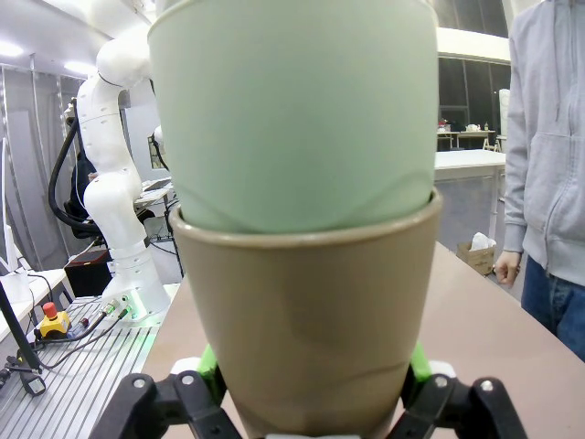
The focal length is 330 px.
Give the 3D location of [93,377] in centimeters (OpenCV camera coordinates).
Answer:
(-44.6, 32.7, 59.4)

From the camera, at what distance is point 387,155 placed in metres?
0.06

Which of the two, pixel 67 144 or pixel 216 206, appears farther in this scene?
pixel 67 144

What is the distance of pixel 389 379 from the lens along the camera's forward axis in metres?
0.09

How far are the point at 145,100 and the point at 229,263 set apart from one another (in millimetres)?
6277

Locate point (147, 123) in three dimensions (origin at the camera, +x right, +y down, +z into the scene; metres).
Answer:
(-2.546, -1.886, 5.190)

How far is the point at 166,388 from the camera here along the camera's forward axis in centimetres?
8.8

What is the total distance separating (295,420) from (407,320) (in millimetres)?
44

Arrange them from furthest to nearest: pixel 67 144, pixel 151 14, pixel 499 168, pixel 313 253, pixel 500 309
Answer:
pixel 151 14, pixel 499 168, pixel 67 144, pixel 500 309, pixel 313 253

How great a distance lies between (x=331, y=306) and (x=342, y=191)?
0.079ft

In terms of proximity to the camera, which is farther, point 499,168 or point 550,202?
point 499,168

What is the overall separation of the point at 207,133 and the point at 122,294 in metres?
0.88

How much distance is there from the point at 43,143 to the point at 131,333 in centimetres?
392.6

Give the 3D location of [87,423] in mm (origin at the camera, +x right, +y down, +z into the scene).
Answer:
(-393, 369, 466)

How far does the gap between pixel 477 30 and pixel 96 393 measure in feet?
23.15

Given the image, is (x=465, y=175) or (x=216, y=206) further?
(x=465, y=175)

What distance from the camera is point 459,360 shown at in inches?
14.45

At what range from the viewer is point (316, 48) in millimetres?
50

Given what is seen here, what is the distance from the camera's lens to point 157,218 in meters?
2.54

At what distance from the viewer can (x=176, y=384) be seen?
0.290ft

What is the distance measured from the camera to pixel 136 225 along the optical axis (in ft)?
2.54

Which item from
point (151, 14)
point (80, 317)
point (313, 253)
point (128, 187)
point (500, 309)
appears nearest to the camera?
point (313, 253)

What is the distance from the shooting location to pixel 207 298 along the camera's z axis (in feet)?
0.25
